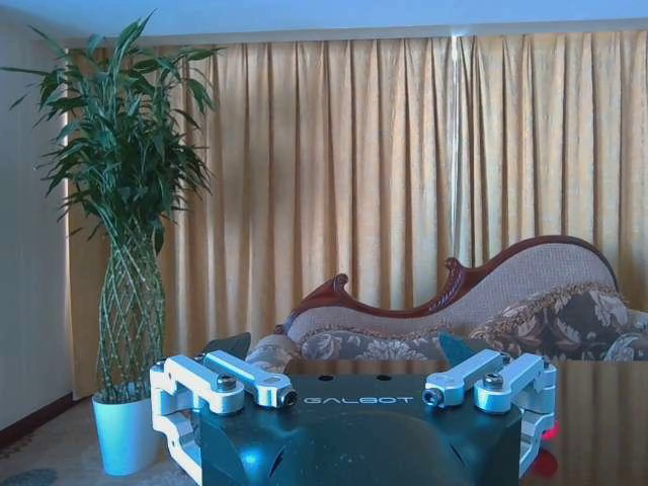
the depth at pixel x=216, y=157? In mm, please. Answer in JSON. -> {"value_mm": 2587}
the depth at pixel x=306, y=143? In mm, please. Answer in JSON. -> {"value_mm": 2567}
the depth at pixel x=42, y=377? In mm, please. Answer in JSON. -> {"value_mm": 2385}
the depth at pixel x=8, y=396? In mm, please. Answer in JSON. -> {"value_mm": 2148}
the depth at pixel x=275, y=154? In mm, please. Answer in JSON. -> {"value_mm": 2576}
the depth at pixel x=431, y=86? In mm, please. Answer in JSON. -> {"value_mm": 2511}
